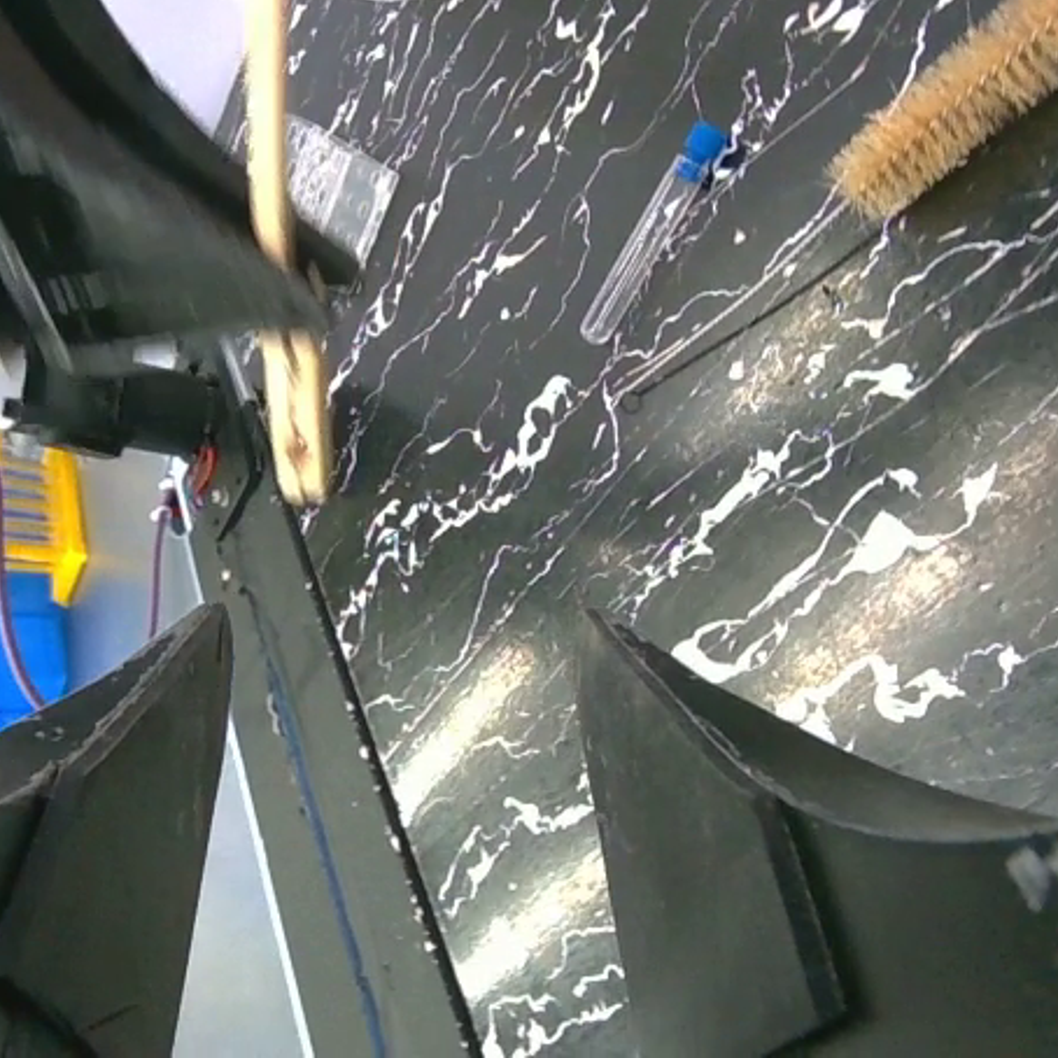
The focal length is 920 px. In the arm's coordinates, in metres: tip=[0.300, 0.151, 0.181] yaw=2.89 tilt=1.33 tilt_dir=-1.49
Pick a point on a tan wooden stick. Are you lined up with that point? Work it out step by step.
Tan wooden stick: pixel (292, 353)
Spot straight below the gripper: (913, 685)
Offset right in the image: about -0.086 m
Offset up in the image: about 0.090 m
Image right, in the arm's axes = (cos(yaw), sin(yaw)) = (cos(2.89), sin(2.89)) = (-0.969, 0.249)
Image up, in the arm's axes = (-sin(yaw), cos(yaw)) = (-0.249, -0.969)
Move = offset right * image right + offset up * image up = -0.086 * (-0.969, 0.249) + 0.090 * (-0.249, -0.969) = (0.061, -0.109) m
Goal = tip + move = (0.300, 0.151) + (0.061, -0.109) = (0.361, 0.042) m
Distance to move = sqrt(0.061^2 + (-0.109)^2) = 0.125 m
Lined up (within 0.02 m)? 0.125 >= 0.02, so no
